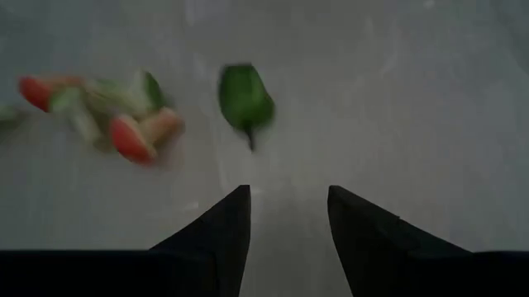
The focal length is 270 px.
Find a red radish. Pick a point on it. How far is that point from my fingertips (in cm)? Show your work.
Where the fingertips would meet: at (292, 195), depth ≈ 10.9 cm
Red radish: at (135, 135), depth ≈ 13.6 cm
Forward = object depth - fingertip depth = 13.6 - 10.9 = 2.7 cm
Right of the fingertips ≈ -7.8 cm
Down from the fingertips ≈ -2.6 cm
Distance = sqrt(forward^2 + right^2 + down^2) = sqrt(2.7^2 + (-7.8)^2 + (-2.6)^2) = 8.7 cm
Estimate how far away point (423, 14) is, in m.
0.158
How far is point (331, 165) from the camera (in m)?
0.139
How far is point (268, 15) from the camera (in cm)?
17.1
